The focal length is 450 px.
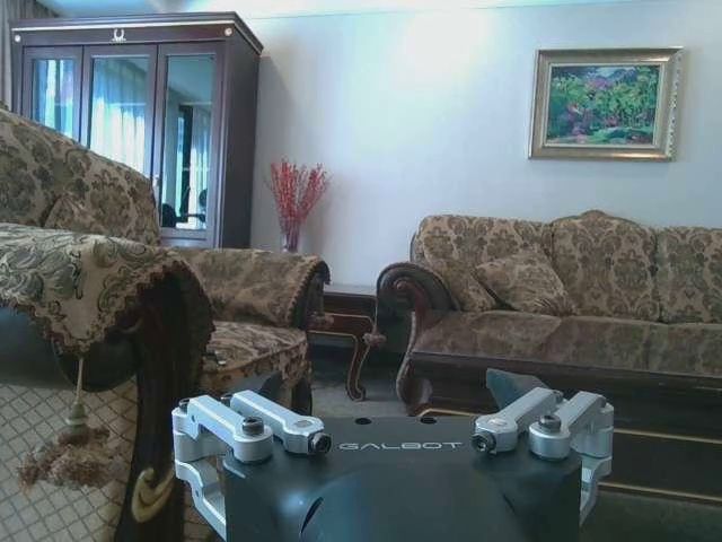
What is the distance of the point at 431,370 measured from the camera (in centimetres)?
74.4

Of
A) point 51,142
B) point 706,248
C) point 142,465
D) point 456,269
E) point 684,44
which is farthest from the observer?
point 684,44

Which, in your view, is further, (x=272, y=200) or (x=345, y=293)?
(x=272, y=200)

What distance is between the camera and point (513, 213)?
2.715 meters

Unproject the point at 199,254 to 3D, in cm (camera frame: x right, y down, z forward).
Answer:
(-56.9, -8.0, 154.8)

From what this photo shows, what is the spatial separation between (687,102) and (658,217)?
67.7 centimetres

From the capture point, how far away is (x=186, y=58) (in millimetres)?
2652

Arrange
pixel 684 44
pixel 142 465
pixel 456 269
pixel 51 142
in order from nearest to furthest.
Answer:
1. pixel 142 465
2. pixel 51 142
3. pixel 456 269
4. pixel 684 44

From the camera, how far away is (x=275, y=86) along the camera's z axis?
2.971 metres

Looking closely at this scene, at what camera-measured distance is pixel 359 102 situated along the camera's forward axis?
287.3 centimetres

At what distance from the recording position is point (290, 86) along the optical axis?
2.953 metres

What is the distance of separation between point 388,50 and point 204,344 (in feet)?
8.517

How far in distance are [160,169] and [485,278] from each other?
6.622 feet

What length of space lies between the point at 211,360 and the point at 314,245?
206.9 cm

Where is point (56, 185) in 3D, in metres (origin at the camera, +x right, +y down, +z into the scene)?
(-0.832, -0.250, 1.200)

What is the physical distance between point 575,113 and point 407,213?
1161 mm

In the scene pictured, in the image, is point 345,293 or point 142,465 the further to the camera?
point 345,293

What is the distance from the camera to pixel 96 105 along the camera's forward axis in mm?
2796

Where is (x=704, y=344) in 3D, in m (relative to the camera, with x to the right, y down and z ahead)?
(0.795, 0.157, 1.022)

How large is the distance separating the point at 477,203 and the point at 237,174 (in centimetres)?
151.0

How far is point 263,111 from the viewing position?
2988 millimetres

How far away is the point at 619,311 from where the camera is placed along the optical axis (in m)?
2.288

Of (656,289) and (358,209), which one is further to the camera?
(358,209)
